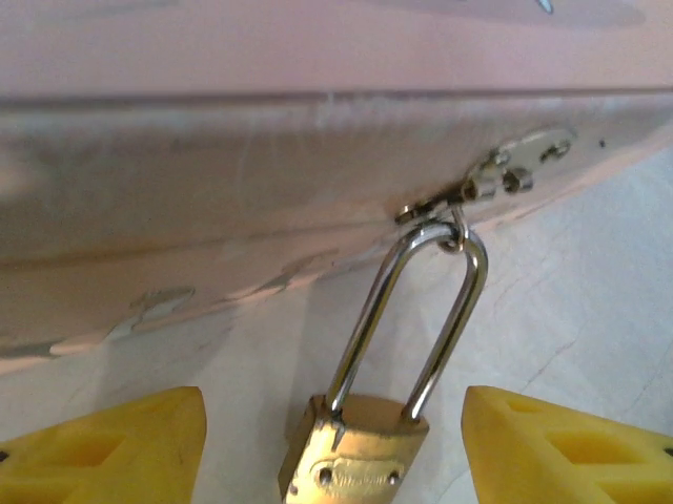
**Question:** Counting the hasp at (505, 173) and the small brass padlock at (352, 459), how many lie further left in the image than the small brass padlock at (352, 459): one or none?
**Answer:** None

**Question:** Would light from a torch held at the small brass padlock at (352, 459) have to travel right or left across the picture to reach the hasp at (505, 173)?
**Answer:** Right

**Question:** Which of the small brass padlock at (352, 459) or the hasp at (505, 173) survives longer if the picture is cropped downward from its top?
**Answer:** The small brass padlock

**Question:** If objects in the photo were listed from top to bottom, which of the hasp at (505, 173) or the small brass padlock at (352, 459) would come earlier?
**Answer:** The hasp

